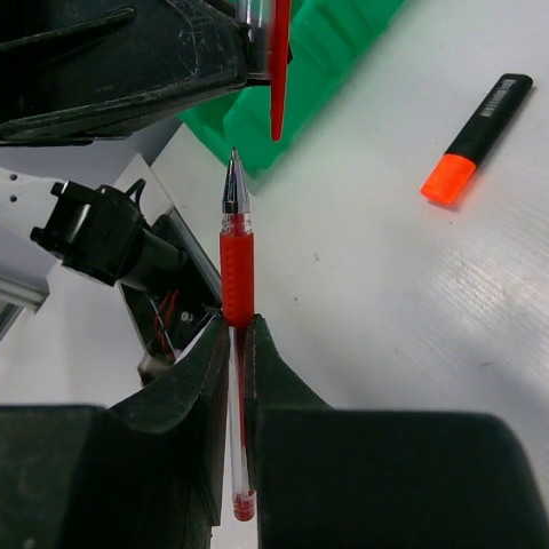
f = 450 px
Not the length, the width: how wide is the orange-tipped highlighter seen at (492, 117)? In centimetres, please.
~2.4 centimetres
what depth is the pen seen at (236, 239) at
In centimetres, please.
~13.3 centimetres
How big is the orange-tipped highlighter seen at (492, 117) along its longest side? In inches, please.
~4.2 inches
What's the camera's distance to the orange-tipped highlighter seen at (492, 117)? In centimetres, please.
~31.0 centimetres
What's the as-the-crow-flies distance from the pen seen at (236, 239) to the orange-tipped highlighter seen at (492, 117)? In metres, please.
~0.265 metres
